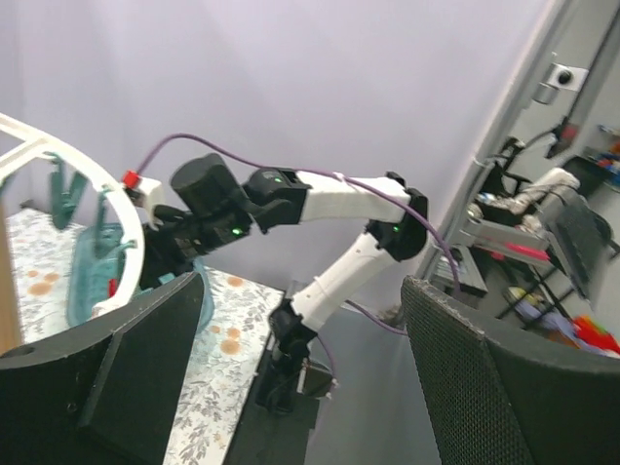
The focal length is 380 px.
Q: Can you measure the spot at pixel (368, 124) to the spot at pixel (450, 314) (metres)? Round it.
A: Roughly 0.75 m.
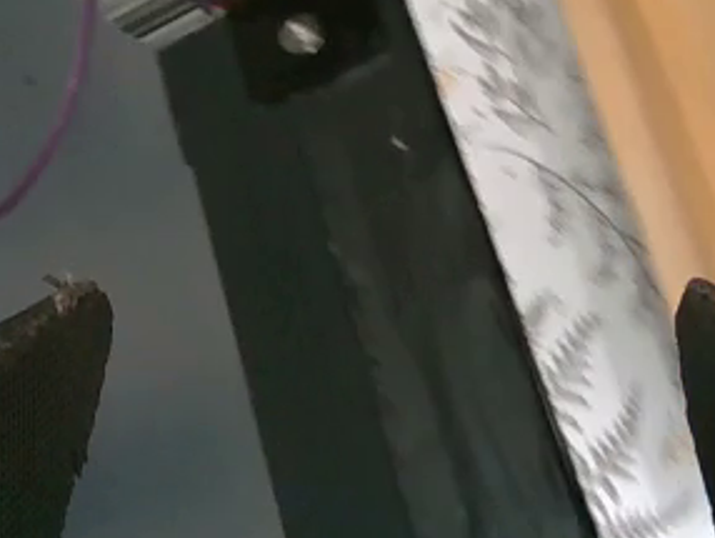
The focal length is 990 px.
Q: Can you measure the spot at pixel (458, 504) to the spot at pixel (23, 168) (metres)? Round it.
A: Roughly 0.28 m.
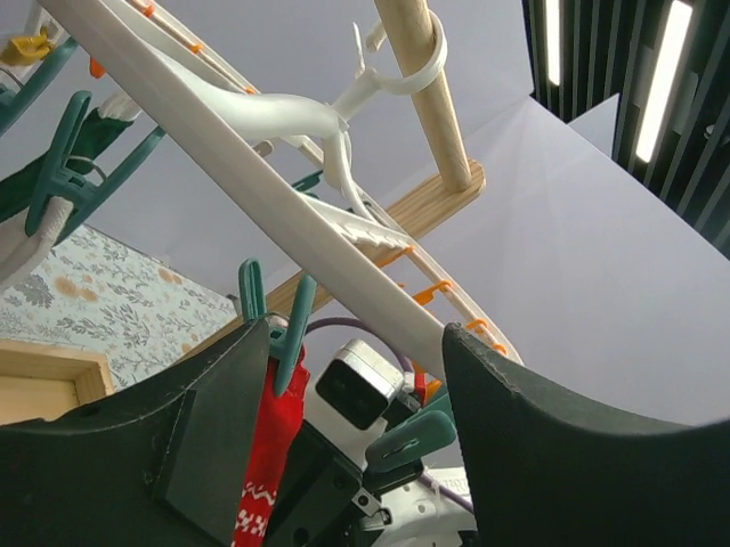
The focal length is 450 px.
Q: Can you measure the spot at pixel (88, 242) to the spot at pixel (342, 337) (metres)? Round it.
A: Roughly 0.58 m.
